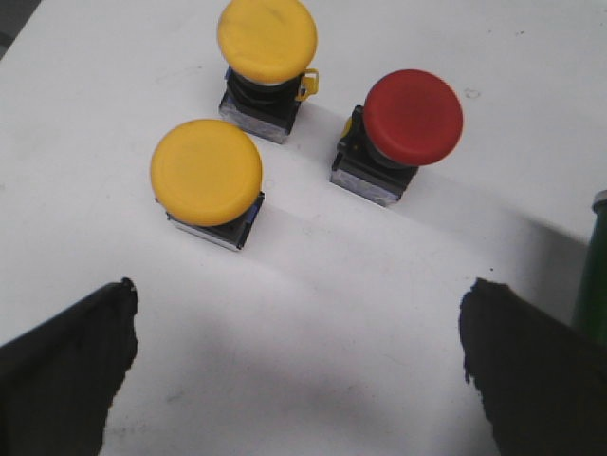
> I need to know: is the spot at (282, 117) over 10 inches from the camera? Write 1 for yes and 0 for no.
0
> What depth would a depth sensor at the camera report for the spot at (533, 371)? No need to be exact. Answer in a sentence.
It's 3 inches away.
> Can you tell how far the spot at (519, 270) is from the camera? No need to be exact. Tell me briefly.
10 inches or so.
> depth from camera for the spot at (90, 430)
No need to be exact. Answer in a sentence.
It's 3 inches away.
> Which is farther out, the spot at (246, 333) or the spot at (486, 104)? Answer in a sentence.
The spot at (486, 104) is the farther one.
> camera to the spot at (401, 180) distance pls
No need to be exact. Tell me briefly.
About 8 inches from the camera.
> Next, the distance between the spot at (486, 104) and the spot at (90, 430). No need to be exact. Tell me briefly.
Close to 10 inches.
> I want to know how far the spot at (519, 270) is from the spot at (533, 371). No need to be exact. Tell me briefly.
Around 7 inches.
